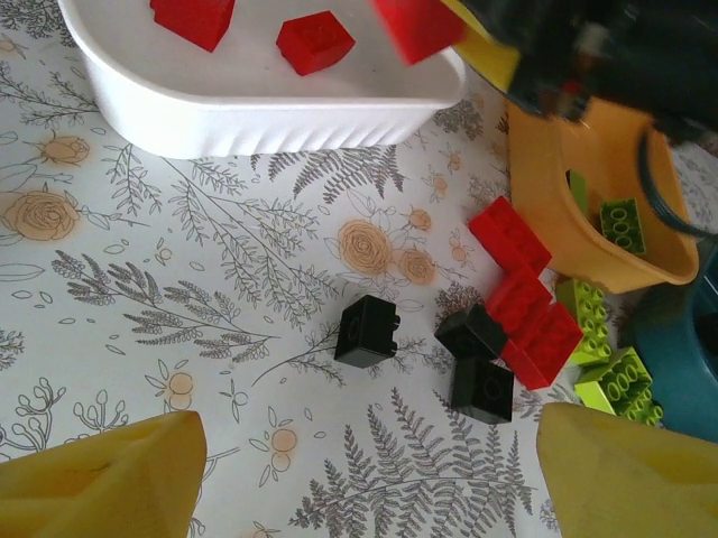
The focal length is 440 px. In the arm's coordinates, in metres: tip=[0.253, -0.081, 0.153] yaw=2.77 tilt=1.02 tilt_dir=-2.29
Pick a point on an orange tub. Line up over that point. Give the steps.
Orange tub: pixel (561, 213)
Where the gripper would land: (227, 464)
Error right in the picture ≈ 0.203 m
Error up in the picture ≈ 0.167 m
Picture right, in the arm's axes = (cos(yaw), sin(yaw)) = (cos(2.77), sin(2.77)) = (-0.932, 0.363)
Picture up, in the arm's axes = (-sin(yaw), cos(yaw)) = (-0.363, -0.932)
Move = error right × picture right + error up × picture up = 0.203 × (-0.932, 0.363) + 0.167 × (-0.363, -0.932) = (-0.250, -0.082) m
Goal = tip + move = (0.253, -0.081) + (-0.250, -0.082) = (0.003, -0.163) m
Distance to move = √((-0.250)² + (-0.082)²) = 0.263 m
Lined up before the move (within 0.02 m)? 0.263 ≥ 0.02, so no
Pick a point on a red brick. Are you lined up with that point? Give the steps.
Red brick: pixel (417, 25)
Where the gripper would land: (227, 464)
Error right in the picture ≈ 0.044 m
Error up in the picture ≈ 0.200 m
Picture right, in the arm's axes = (cos(yaw), sin(yaw)) = (cos(2.77), sin(2.77)) = (-0.932, 0.363)
Picture up, in the arm's axes = (-sin(yaw), cos(yaw)) = (-0.363, -0.932)
Move = error right × picture right + error up × picture up = 0.044 × (-0.932, 0.363) + 0.200 × (-0.363, -0.932) = (-0.114, -0.170) m
Goal = tip + move = (0.253, -0.081) + (-0.114, -0.170) = (0.139, -0.251) m
Distance to move = √((-0.114)² + (-0.170)²) = 0.205 m
Lined up (within 0.02 m)? 0.205 ≥ 0.02, so no
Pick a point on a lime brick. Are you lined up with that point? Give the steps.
Lime brick: pixel (620, 224)
Where the gripper would land: (227, 464)
Error right in the picture ≈ 0.327 m
Error up in the picture ≈ 0.209 m
Picture right, in the arm's axes = (cos(yaw), sin(yaw)) = (cos(2.77), sin(2.77)) = (-0.932, 0.363)
Picture up, in the arm's axes = (-sin(yaw), cos(yaw)) = (-0.363, -0.932)
Move = error right × picture right + error up × picture up = 0.327 × (-0.932, 0.363) + 0.209 × (-0.363, -0.932) = (-0.381, -0.076) m
Goal = tip + move = (0.253, -0.081) + (-0.381, -0.076) = (-0.128, -0.157) m
Distance to move = √((-0.381)² + (-0.076)²) = 0.389 m
Lined up (within 0.02 m)? 0.389 ≥ 0.02, so no
